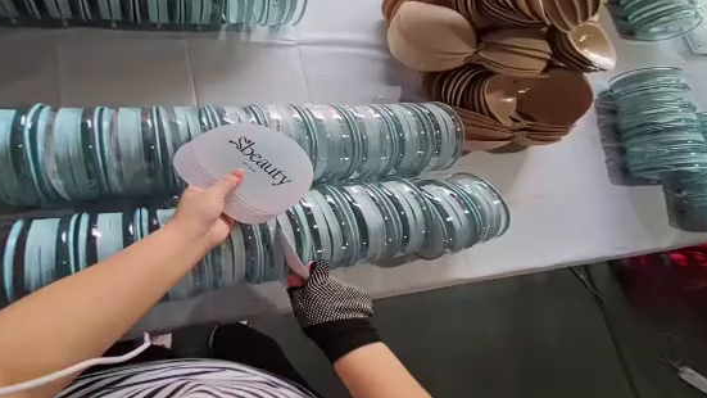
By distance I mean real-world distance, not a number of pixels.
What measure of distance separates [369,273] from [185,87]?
52.1cm

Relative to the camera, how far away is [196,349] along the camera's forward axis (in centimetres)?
118.4

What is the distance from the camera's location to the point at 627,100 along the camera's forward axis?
41.63 inches

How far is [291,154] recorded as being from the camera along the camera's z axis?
0.499m

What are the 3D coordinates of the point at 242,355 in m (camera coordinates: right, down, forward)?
(-0.330, 0.603, 1.182)

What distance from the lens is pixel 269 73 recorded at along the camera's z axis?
71.8 centimetres

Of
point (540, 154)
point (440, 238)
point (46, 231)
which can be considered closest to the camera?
point (46, 231)

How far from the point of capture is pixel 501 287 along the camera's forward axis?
1.804 metres

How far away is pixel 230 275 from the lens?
1.630 ft

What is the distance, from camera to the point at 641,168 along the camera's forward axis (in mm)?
1021

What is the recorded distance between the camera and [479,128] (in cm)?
75.9

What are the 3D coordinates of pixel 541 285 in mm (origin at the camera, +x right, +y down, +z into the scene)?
(799, 490, 1883)

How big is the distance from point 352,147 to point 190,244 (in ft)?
1.055

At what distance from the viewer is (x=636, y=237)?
95.7cm

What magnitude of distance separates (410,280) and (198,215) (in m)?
0.426

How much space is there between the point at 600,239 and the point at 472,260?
0.323 metres

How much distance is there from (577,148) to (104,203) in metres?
0.983

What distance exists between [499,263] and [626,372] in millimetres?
1913

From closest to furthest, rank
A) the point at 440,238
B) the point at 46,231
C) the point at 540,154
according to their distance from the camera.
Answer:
the point at 46,231 < the point at 440,238 < the point at 540,154

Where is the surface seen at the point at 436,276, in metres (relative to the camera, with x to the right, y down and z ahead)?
(0.139, 0.175, 0.729)

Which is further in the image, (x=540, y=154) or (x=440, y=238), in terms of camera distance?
(x=540, y=154)

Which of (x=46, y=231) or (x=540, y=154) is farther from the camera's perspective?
(x=540, y=154)

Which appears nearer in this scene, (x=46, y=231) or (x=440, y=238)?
(x=46, y=231)
